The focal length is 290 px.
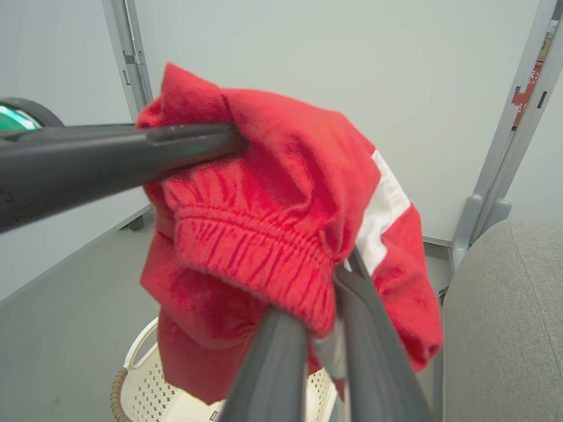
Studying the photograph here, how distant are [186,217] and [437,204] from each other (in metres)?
0.785

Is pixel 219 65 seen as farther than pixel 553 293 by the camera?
Yes

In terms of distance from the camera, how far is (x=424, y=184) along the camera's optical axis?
28.49 inches

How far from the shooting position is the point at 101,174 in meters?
0.093

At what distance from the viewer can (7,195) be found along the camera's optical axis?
83mm

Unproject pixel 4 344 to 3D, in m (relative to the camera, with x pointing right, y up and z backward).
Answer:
(-0.587, -0.285, -0.646)

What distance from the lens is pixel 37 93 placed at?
0.617m

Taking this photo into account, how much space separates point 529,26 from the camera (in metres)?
0.495

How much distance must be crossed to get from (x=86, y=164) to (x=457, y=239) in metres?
0.851

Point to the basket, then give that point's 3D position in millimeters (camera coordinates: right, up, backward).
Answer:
[140,380], at (-214, -259, -456)

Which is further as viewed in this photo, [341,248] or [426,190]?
[426,190]

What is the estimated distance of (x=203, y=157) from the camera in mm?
101

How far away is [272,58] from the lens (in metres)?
0.724

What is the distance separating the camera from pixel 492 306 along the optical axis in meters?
0.335

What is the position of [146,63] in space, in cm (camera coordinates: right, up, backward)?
(-38.6, 42.5, -86.4)

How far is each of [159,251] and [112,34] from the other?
2.758ft

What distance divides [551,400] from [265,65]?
2.612 feet

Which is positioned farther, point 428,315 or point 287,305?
point 428,315
